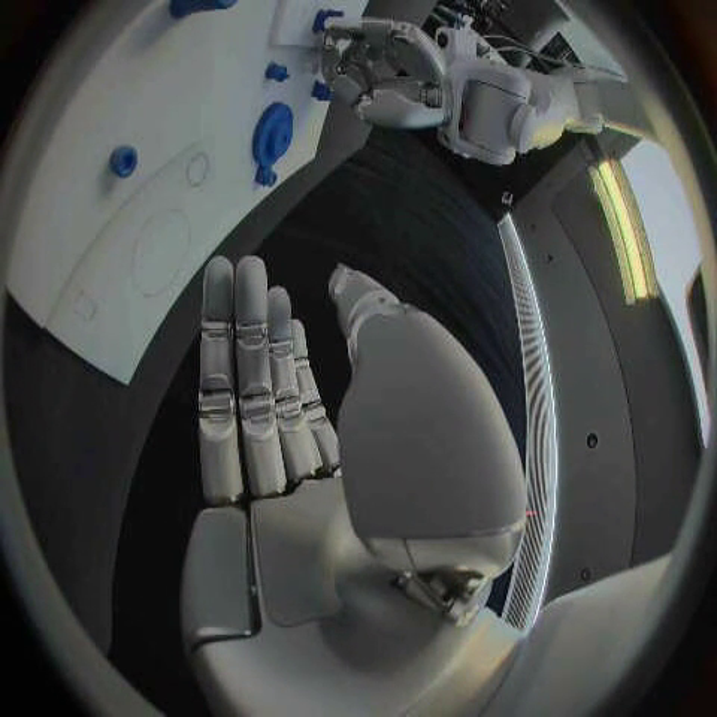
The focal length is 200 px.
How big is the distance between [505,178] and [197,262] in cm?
317.9

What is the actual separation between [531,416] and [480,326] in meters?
0.643

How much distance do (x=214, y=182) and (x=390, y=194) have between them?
1.312m

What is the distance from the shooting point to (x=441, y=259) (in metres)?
1.165

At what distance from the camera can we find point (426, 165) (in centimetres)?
160.7

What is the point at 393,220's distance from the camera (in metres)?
1.082

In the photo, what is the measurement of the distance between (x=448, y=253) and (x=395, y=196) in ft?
1.572

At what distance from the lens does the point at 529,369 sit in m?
1.178

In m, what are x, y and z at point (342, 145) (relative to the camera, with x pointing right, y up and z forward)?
(-0.026, 0.447, 0.416)

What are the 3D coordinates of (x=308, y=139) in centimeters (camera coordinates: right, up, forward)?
(-7.2, 28.3, 24.8)

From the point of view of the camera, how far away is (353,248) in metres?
0.901

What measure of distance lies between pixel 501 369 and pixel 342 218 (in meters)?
1.231

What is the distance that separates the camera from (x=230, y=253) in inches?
9.63

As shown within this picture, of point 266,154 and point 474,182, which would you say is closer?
point 266,154

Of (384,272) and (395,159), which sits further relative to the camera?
(395,159)

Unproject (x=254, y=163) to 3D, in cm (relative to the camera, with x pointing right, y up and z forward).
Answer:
(-11.3, 17.9, 17.4)

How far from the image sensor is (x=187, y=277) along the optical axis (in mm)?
167

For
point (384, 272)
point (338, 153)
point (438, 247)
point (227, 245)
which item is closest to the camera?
point (227, 245)

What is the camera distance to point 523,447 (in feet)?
3.291

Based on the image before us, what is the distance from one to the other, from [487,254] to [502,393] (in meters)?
1.111

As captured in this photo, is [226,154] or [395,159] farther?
[395,159]

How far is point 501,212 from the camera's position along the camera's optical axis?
202.1 cm

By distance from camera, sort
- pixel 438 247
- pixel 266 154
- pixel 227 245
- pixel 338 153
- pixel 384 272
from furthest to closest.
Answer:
pixel 438 247 > pixel 384 272 > pixel 338 153 > pixel 227 245 > pixel 266 154
